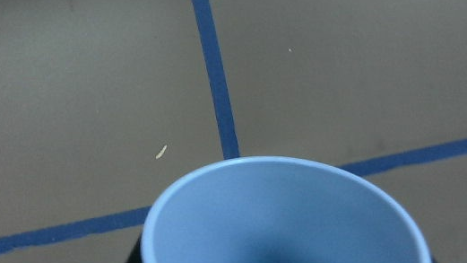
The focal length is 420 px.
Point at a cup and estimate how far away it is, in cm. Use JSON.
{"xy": [264, 230], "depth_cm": 14.6}
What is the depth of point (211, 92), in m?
0.252
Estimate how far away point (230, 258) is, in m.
0.146
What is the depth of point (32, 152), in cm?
24.2
